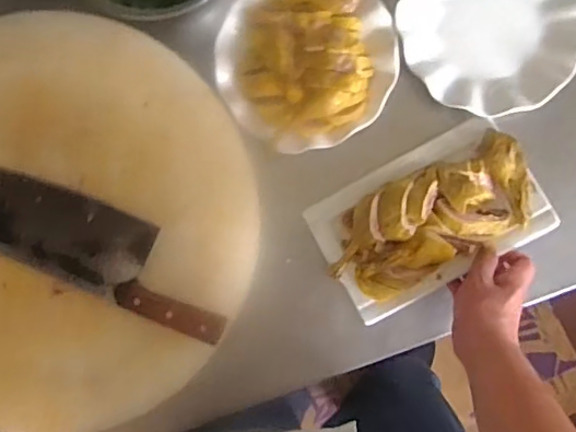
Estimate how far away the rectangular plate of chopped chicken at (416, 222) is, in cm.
69.0
